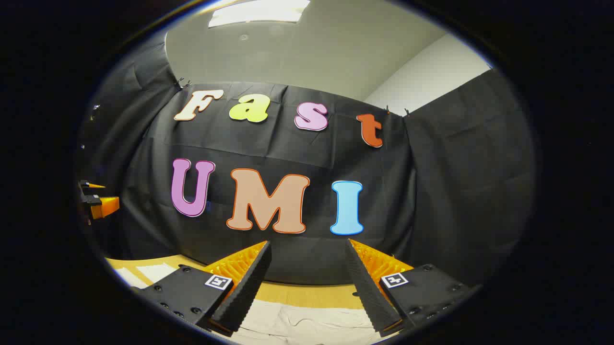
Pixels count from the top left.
Please report the distance between the lens and the spot at pixel (235, 241).
1. 43.2 centimetres
2. 62.4 centimetres
-> 2. 62.4 centimetres
Please report the distance between the lens and the spot at pixel (176, 160).
1. 56.8 centimetres
2. 81.0 centimetres
3. 39.8 centimetres
-> 1. 56.8 centimetres
Please report the distance between the lens and the spot at pixel (230, 167).
1. 65.6 centimetres
2. 104.3 centimetres
3. 41.2 centimetres
4. 25.9 centimetres
-> 1. 65.6 centimetres
Please report the distance between the lens and the spot at pixel (420, 215).
1. 73.0 centimetres
2. 33.6 centimetres
-> 1. 73.0 centimetres
Please report the distance between the lens and the spot at pixel (410, 260).
1. 158.9 centimetres
2. 103.0 centimetres
3. 66.8 centimetres
-> 3. 66.8 centimetres
Please report the distance between the lens and the spot at pixel (279, 103).
1. 20.4 centimetres
2. 39.3 centimetres
3. 75.9 centimetres
4. 146.7 centimetres
-> 3. 75.9 centimetres
How far apart are the spot at pixel (279, 103) and the spot at pixel (410, 260) in real space, point to point?
1. 468.0 centimetres
2. 133.6 centimetres
3. 876.0 centimetres
4. 250.0 centimetres
-> 2. 133.6 centimetres
